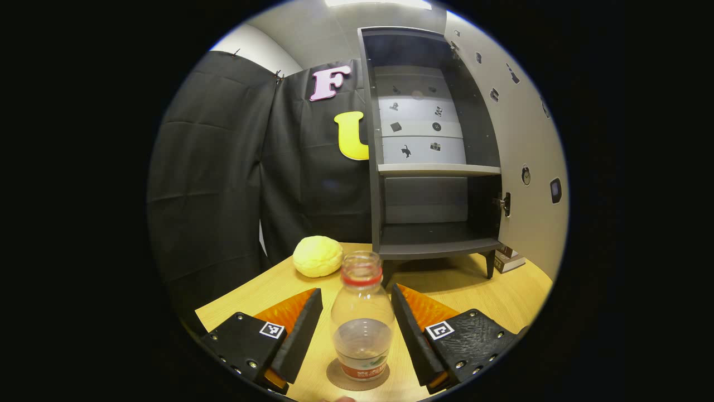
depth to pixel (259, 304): 0.346m
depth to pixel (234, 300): 0.339m
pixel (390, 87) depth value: 0.630m
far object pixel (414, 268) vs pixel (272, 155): pixel (272, 155)
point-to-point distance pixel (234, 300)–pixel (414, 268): 0.576m
